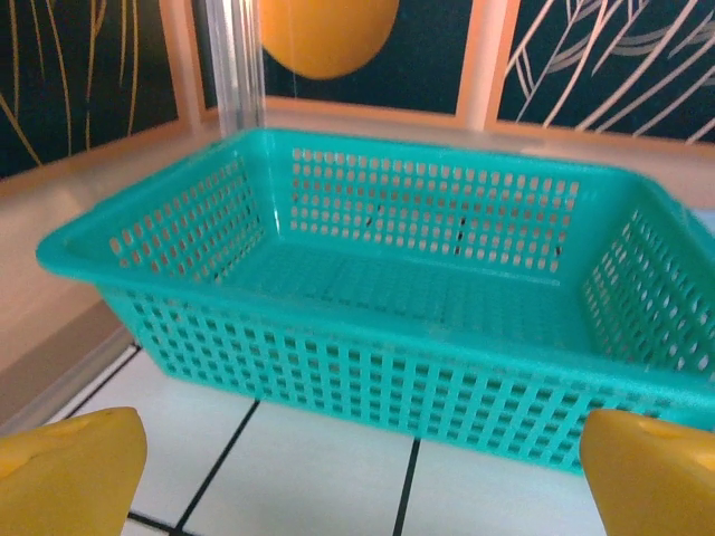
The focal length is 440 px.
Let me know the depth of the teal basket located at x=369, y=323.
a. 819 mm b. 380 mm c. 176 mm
c.
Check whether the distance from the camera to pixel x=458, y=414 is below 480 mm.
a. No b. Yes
b.
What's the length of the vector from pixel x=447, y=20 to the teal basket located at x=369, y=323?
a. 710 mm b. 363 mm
b.
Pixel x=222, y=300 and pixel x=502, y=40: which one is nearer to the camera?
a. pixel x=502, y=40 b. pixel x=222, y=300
b.
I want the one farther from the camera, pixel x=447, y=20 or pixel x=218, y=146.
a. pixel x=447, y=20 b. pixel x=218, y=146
a.
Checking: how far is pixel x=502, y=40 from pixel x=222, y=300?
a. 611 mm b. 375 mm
b.
